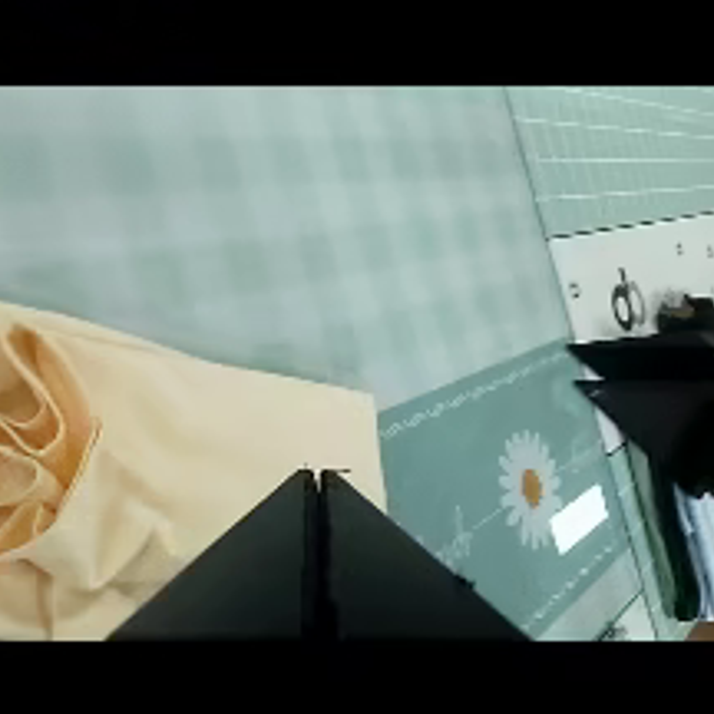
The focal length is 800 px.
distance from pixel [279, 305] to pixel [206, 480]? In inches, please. 6 inches
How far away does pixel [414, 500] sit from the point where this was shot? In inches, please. 26 inches
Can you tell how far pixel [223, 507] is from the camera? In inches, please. 20 inches
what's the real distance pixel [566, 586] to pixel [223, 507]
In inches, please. 18 inches
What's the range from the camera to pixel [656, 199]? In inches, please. 48 inches
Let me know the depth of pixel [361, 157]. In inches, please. 27 inches
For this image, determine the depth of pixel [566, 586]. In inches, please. 32 inches
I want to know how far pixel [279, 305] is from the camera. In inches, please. 23 inches
